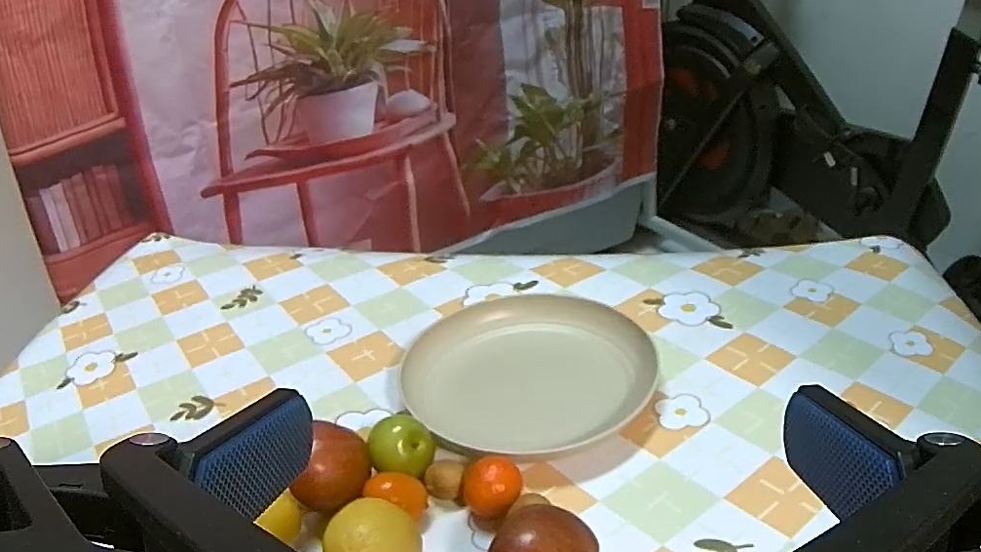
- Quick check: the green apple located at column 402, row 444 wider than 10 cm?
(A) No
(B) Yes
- (A) No
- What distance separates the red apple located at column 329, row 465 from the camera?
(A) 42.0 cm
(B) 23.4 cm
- (A) 42.0 cm
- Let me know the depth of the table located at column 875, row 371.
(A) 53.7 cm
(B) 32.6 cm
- (A) 53.7 cm
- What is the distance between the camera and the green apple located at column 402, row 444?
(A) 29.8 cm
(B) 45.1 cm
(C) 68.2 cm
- (B) 45.1 cm
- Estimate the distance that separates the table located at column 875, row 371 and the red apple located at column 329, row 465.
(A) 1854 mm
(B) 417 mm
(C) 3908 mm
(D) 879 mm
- (B) 417 mm
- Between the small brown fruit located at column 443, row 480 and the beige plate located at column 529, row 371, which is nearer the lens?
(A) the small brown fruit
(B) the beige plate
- (A) the small brown fruit
